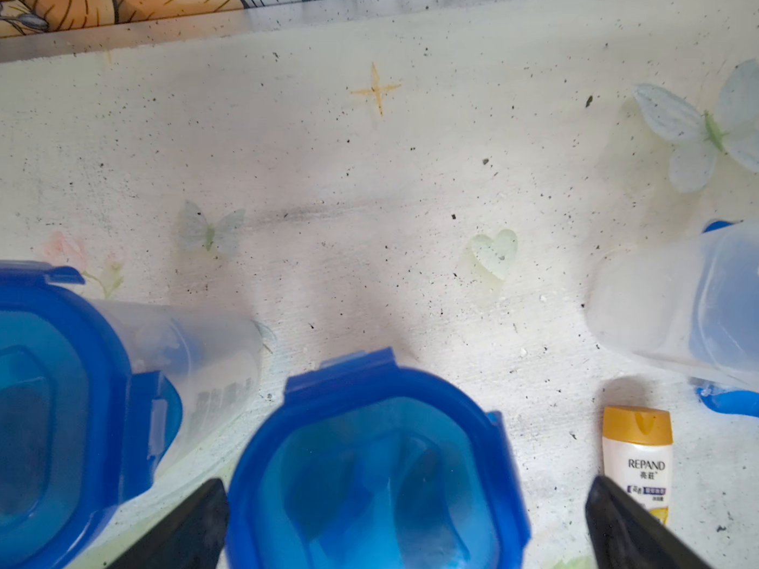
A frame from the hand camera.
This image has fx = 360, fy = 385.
Give the horizontal offset in the image from the fingertips to the blue lid seen at x=38, y=434.
[1] left by 3.9 in
[2] right by 3.9 in
Answer: [1] left by 3.9 in
Estimate the distance from the camera to the blue lid seen at x=38, y=434.
[1] 7.5 in
[2] 3.8 in
Answer: [2] 3.8 in
